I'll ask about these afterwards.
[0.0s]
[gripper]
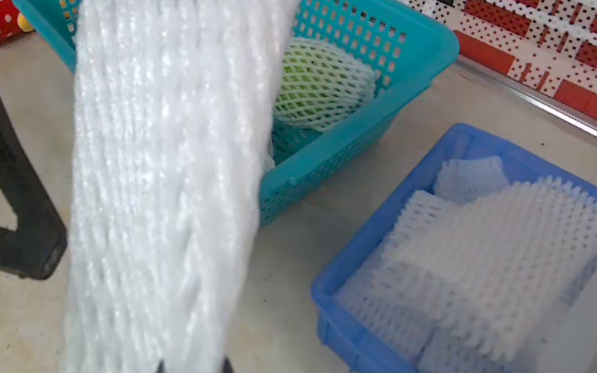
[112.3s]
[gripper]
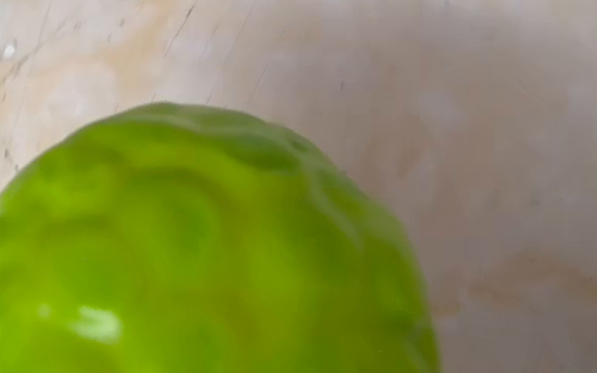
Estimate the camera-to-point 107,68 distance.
Close to 19.5 centimetres.
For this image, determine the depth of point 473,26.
It's roughly 20.0 centimetres from the lens.
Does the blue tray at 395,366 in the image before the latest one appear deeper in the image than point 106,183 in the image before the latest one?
Yep
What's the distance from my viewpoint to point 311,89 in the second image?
It's about 19.7 centimetres away.
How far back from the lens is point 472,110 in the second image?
The camera is 19.8 centimetres from point 472,110 in the second image.
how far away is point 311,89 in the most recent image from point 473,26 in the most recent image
Around 6.1 centimetres.
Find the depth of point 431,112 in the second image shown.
It's about 19.8 centimetres away.
